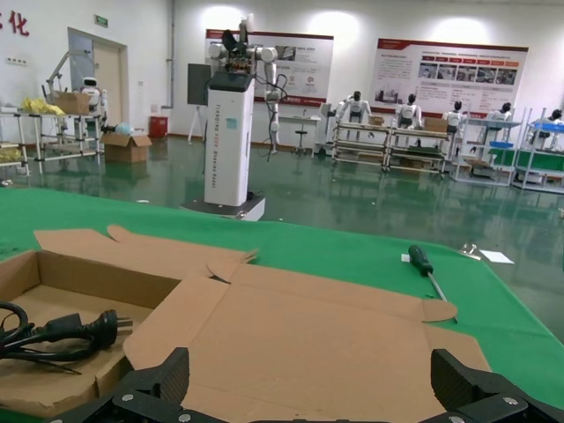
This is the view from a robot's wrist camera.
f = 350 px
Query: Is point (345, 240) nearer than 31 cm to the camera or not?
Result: Nope
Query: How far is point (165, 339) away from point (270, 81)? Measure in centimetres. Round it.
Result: About 261 cm
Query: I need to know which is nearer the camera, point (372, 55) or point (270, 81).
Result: Point (270, 81)
